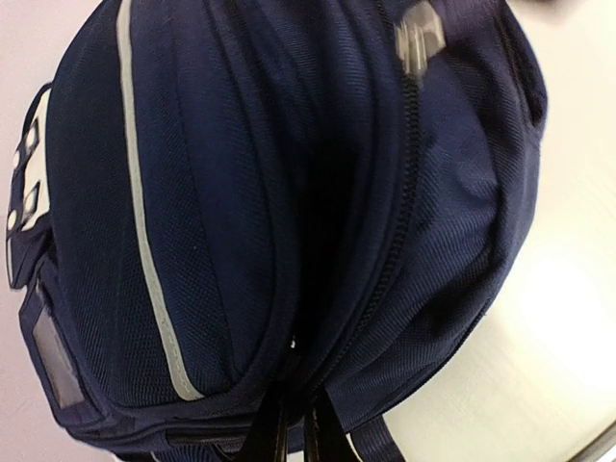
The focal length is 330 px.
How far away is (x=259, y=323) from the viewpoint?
4.14 inches

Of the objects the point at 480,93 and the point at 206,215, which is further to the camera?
the point at 480,93

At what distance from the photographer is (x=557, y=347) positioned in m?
0.138

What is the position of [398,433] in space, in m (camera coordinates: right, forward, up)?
(0.062, 0.172, -0.132)

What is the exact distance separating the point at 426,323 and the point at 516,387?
9.7 cm

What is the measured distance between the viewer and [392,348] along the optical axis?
0.119 meters

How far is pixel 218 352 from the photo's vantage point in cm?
10.5

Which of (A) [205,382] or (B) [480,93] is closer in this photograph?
(A) [205,382]

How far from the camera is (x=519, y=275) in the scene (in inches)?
6.02

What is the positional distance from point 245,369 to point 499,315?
14.0 centimetres

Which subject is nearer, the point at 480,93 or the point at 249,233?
the point at 249,233

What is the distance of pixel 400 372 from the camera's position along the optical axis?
0.124 metres

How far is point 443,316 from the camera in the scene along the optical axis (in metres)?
0.121

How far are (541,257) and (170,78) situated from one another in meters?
0.206

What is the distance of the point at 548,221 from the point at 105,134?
0.238 m

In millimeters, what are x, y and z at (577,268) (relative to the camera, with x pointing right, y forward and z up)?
(155, 137, -24)

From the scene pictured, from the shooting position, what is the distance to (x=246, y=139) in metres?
0.111
